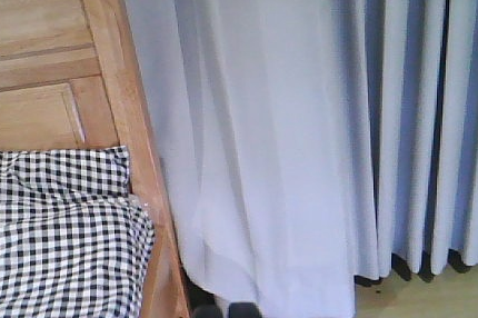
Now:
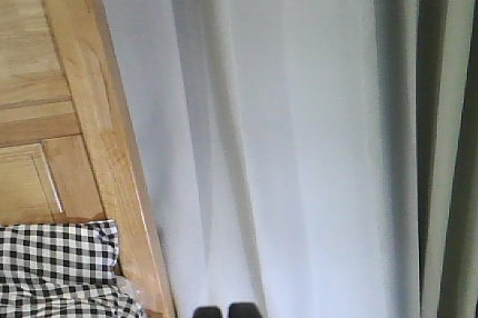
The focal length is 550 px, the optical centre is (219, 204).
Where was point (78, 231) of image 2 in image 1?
[97, 155]
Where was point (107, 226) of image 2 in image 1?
[120, 151]
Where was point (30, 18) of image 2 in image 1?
out of view
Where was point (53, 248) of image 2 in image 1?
[79, 167]
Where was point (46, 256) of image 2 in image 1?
[73, 172]
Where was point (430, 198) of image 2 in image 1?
[381, 136]
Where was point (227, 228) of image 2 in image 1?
[215, 158]
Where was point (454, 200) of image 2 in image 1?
[402, 141]
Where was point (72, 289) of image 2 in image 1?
[94, 197]
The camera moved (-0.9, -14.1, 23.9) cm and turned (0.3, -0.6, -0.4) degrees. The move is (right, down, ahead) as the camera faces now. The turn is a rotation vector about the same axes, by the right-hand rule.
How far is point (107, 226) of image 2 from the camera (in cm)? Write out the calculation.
Match in image 1: (120, 151)
Lens distortion: small
Without the rotation = (120, 151) rotated by (-0.3, 0.6, 0.4) degrees = (126, 153)
Disparity in y = 153 - 226 = -73 px
Pixels from centre = 153 - 204 = -51 px
Depth = (focal length * move down - pixels from centre * move ahead) / disparity = (550 * (-14.1) - (-51) * 23.9) / (-73) = (-7755 - (-1218.9)) / (-73) = -6536.1 / (-73) = 89.5 cm
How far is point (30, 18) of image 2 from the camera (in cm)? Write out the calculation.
Match in image 1: out of view, so can't triangulate
Depth by eye ≈ 74.6 cm
